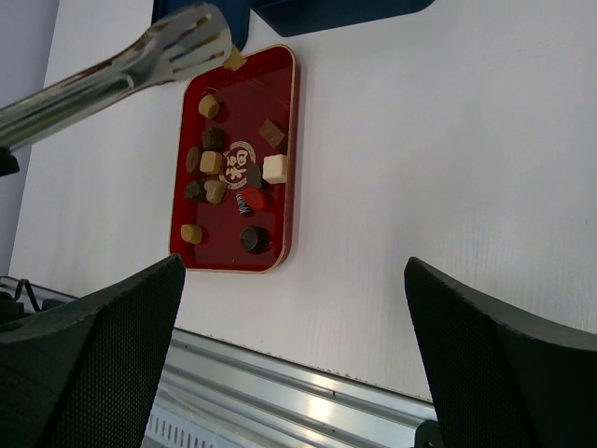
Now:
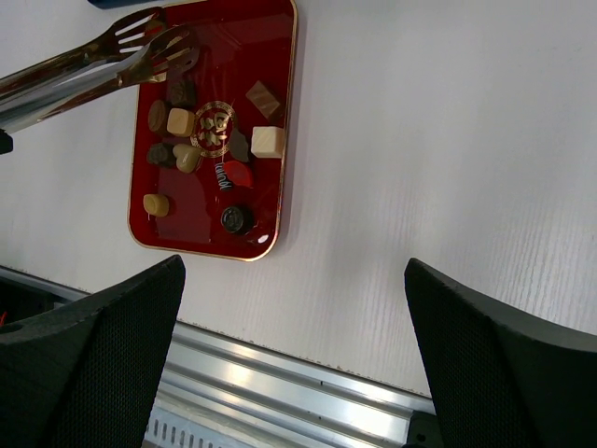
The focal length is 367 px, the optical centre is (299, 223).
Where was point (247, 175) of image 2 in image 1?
[260, 199]
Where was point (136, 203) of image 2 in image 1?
[175, 232]
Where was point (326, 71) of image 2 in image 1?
[323, 103]
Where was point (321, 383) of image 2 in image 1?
[333, 393]
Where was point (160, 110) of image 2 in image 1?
[195, 154]
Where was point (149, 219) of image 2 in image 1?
[187, 247]
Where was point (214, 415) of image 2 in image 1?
[237, 428]
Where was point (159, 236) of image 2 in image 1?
[196, 261]
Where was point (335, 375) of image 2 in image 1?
[345, 384]
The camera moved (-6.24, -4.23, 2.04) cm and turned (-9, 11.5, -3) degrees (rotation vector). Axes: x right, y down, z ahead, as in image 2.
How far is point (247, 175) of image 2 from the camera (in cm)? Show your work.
In image 1: (260, 199)
Lens distortion: small
Corrected for the turn = (260, 199) rotated by (9, -11.5, 3) degrees = (184, 133)
Disparity in x = 184 - 247 = -63 px
Pixels from centre = 184 - 299 = -115 px
Depth = (focal length * move right - pixels from centre * move ahead) / disparity = (367 * (-6.24) - (-115) * 2.04) / (-63) = (-2290.08 - (-234.6)) / (-63) = -2055.48 / (-63) = 32.6 cm
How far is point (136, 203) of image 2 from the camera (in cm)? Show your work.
In image 1: (175, 232)
Lens distortion: small
Corrected for the turn = (175, 232) rotated by (9, -11.5, 3) degrees = (85, 163)
Disparity in x = 85 - 136 = -51 px
Pixels from centre = 85 - 299 = -214 px
Depth = (focal length * move right - pixels from centre * move ahead) / disparity = (367 * (-6.24) - (-214) * 2.04) / (-51) = (-2290.08 - (-436.56)) / (-51) = -1853.52 / (-51) = 36.3 cm
